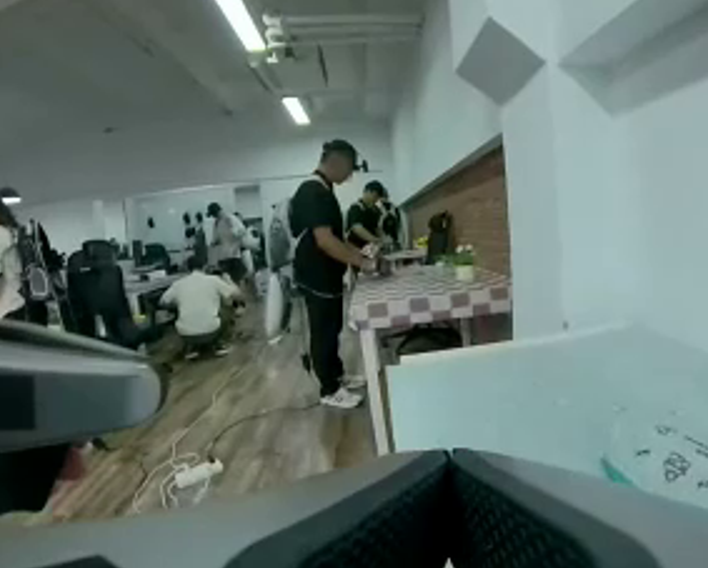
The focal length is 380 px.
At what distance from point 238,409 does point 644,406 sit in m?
2.507

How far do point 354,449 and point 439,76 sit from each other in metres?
2.533

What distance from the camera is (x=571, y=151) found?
856 millimetres

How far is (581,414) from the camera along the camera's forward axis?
48.2cm

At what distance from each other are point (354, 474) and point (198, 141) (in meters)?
5.800

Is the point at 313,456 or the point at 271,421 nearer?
the point at 313,456

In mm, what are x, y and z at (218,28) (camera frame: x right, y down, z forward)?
(-1531, -2600, 3525)

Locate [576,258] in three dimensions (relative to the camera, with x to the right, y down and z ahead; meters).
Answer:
(0.592, -0.064, 0.892)

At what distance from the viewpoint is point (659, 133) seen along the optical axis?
66.4cm

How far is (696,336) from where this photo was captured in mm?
612

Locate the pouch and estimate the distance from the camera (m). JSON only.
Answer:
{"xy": [679, 456], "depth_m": 0.266}

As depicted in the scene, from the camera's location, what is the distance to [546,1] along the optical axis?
0.803 m

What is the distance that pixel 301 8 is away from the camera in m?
3.182

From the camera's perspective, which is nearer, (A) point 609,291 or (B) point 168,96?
(A) point 609,291

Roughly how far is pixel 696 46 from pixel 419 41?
3217 millimetres

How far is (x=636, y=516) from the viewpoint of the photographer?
0.054 metres

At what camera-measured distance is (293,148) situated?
199.62 inches

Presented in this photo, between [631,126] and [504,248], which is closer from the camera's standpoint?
[631,126]
